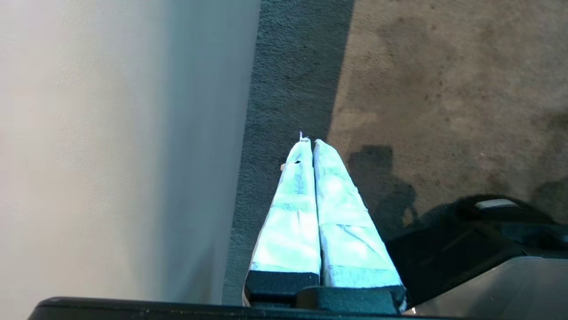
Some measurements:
distance from the surface at (x=305, y=43) to the surface at (x=436, y=188)? Use inches. Digits only. 13.6
Checking: how far is the surface at (x=263, y=114) from the surface at (x=392, y=134)? Use inches. Digits only. 8.8
What's the distance between the surface at (x=345, y=127) and the surface at (x=455, y=135)? Use inches. Digits only. 7.5
How far into the scene is the surface at (x=436, y=188), counting from the camera? Use inches. Digits only. 20.4
